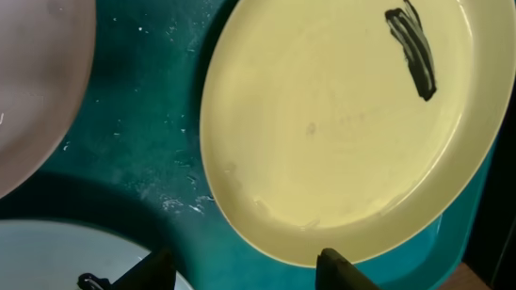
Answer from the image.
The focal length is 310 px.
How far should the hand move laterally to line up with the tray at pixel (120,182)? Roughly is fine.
left 6 centimetres
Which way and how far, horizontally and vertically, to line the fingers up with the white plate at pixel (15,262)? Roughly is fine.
left 11 centimetres / down 4 centimetres
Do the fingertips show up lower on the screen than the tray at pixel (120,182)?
yes
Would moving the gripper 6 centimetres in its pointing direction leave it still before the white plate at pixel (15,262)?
no
